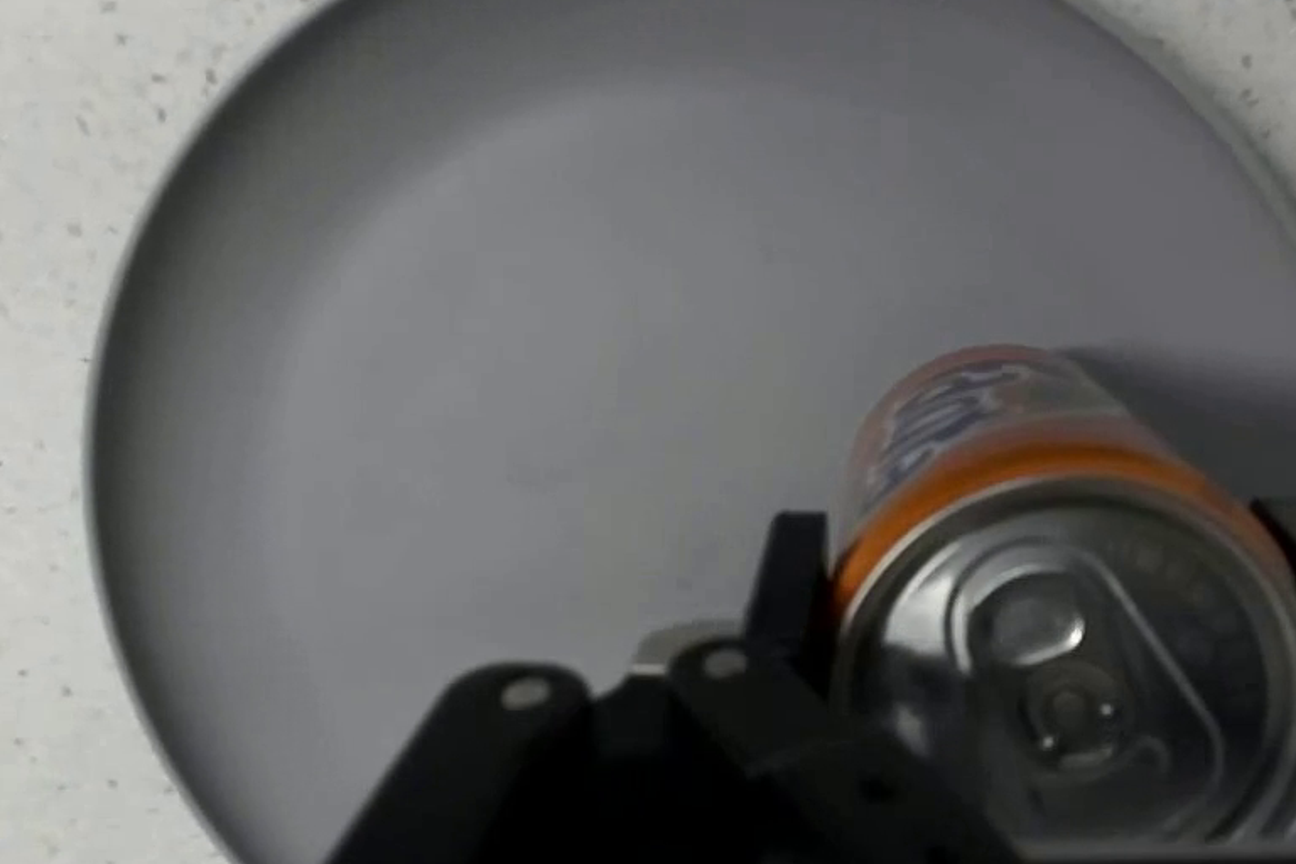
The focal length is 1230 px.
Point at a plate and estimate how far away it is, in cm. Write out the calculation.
Pixel: (530, 269)
Endpoints: (90, 502), (1235, 143)
Size in pixels = sqrt((1235 - 90)^2 + (502 - 143)^2) = 1200 px
Physical size ≈ 24.2 cm
Depth = focal length * physical size / size in pixels = 1230 * 24.2 / 1200 = 24.8 cm
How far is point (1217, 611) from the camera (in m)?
0.14
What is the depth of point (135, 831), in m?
0.30
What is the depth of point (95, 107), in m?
0.26
